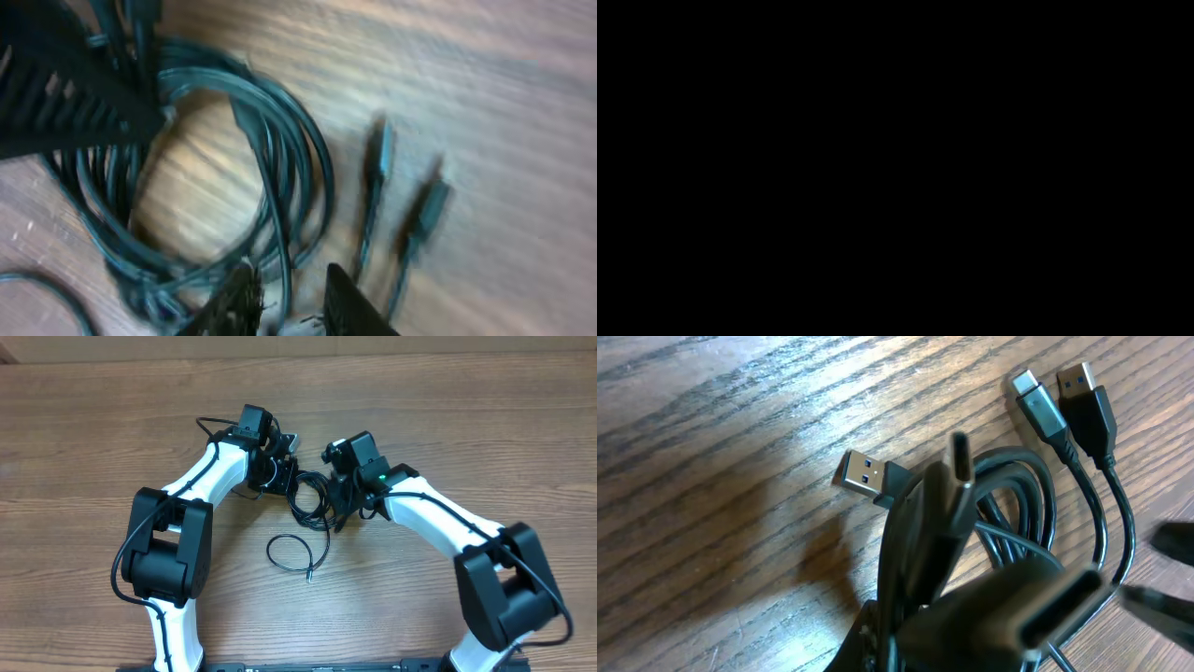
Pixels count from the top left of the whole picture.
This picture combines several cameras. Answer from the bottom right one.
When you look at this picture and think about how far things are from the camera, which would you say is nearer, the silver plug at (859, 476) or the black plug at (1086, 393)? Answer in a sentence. In the comparison between the silver plug at (859, 476) and the black plug at (1086, 393), the closer to the camera is the silver plug.
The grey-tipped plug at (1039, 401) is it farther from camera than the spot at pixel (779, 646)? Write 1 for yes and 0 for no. 1
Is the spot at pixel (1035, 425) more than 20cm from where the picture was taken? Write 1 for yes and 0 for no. 0
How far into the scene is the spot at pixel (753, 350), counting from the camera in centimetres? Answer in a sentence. The camera sees the spot at pixel (753, 350) at a depth of 8.8cm.
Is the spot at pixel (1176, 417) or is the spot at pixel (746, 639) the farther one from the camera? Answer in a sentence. Of the two, the spot at pixel (1176, 417) and the spot at pixel (746, 639), the farther is the spot at pixel (1176, 417).
